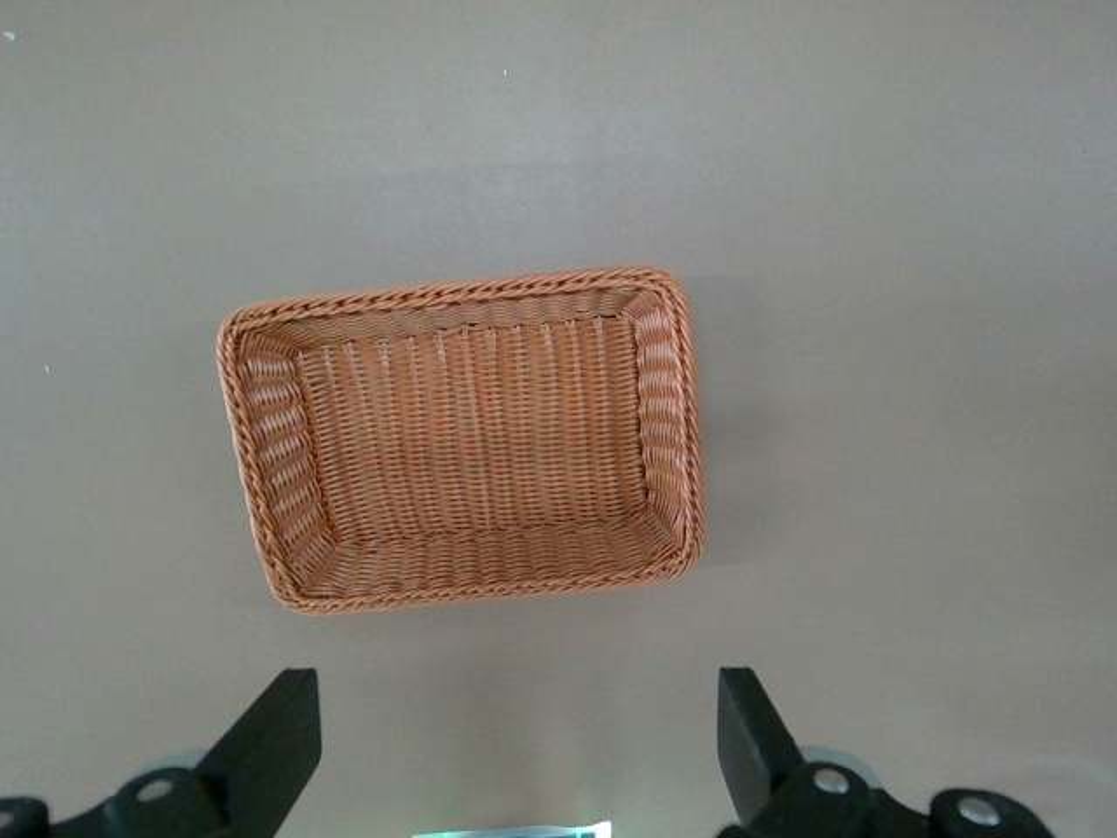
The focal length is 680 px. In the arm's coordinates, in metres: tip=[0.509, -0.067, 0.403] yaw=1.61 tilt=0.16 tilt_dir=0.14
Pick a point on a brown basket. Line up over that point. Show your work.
Brown basket: pixel (463, 440)
Going straight down, the gripper lands at: (542, 382)
Error right in the image ≈ -0.068 m
Error up in the image ≈ -0.047 m
Image right, in the arm's axes = (cos(yaw), sin(yaw)) = (cos(1.61), sin(1.61)) = (-0.039, 0.999)
Image up, in the arm's axes = (-sin(yaw), cos(yaw)) = (-0.999, -0.039)
Move = error right × image right + error up × image up = -0.068 × (-0.039, 0.999) + (-0.047) × (-0.999, -0.039) = (0.050, -0.066) m
Target = tip + move = (0.509, -0.067) + (0.050, -0.066) = (0.559, -0.133) m
Distance to move = √(0.050² + (-0.066)²) = 0.083 m
Lined up already (within 0.02 m)? 0.083 ≥ 0.02, so no
